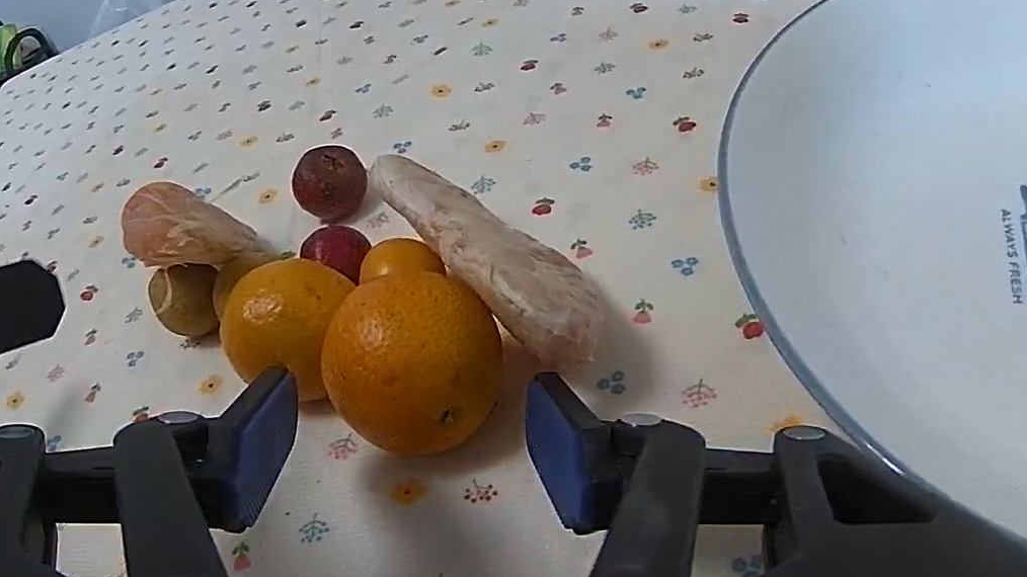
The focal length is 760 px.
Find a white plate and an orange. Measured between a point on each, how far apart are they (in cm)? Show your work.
White plate: at (958, 160), depth ≈ 17.2 cm
Orange: at (413, 347), depth ≈ 15.6 cm
Offset in the image plane ≈ 15.9 cm
Depth offset = 17.2 - 15.6 = 1.6 cm
Distance = √(offset in the image plane² + depth offset²) = √(15.9² + 1.6²) = 16.0 cm
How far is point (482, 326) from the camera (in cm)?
16.2
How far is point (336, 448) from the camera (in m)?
0.19
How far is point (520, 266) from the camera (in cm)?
16.6
